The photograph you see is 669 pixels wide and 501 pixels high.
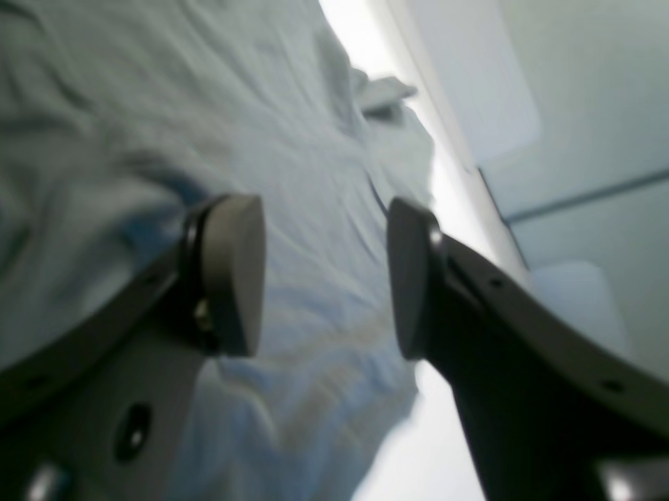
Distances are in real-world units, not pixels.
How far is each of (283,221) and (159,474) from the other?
0.186 metres

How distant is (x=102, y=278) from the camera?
6.25 inches

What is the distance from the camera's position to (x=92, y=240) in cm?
15.6

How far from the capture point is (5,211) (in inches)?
5.52

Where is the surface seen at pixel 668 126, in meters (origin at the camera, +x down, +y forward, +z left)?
(-0.153, 0.482, -0.410)

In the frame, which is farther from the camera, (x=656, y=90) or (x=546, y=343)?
(x=656, y=90)

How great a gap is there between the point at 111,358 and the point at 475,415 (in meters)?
0.070

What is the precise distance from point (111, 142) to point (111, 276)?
0.065 metres

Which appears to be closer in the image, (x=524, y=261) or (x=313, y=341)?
(x=313, y=341)

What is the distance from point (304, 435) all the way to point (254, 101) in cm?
21.3

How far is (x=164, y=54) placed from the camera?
8.32 inches

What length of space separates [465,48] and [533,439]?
1.856 ft

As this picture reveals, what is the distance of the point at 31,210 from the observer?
0.147 meters

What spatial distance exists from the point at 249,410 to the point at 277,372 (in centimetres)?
2.7

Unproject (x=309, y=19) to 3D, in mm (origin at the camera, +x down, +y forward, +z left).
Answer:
(-200, 330, 22)

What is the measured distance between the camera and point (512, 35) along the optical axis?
49.5cm

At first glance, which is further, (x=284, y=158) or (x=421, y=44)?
(x=421, y=44)

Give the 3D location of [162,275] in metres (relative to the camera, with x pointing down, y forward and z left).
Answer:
(0.006, 0.083, 0.038)

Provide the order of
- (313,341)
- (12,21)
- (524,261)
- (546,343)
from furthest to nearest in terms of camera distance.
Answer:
1. (524,261)
2. (313,341)
3. (12,21)
4. (546,343)

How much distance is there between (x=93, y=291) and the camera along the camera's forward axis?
15.5 centimetres

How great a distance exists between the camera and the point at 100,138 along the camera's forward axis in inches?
6.83

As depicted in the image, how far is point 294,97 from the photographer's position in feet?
0.952

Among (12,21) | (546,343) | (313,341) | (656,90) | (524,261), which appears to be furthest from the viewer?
(524,261)
